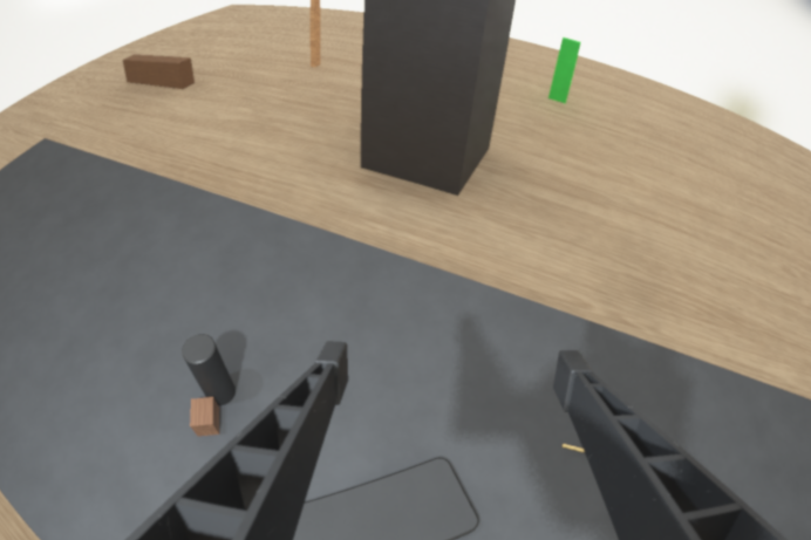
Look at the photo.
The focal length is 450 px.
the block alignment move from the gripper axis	8.8 inches to the left, then 6.0 inches down
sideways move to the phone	1.8 inches to the left
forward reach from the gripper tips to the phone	5.2 inches
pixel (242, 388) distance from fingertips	13.6 inches
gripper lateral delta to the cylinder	8.2 inches to the left
